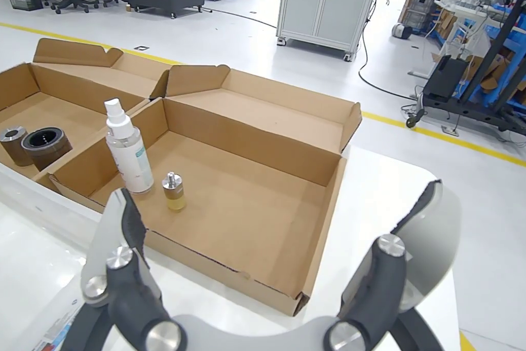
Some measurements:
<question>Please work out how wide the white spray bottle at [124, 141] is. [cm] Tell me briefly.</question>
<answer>Around 3.8 cm across.</answer>
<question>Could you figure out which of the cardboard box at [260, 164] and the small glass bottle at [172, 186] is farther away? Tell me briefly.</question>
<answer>Looks like the cardboard box.</answer>
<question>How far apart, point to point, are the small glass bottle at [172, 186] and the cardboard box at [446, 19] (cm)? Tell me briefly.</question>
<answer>443.5 cm or so.</answer>
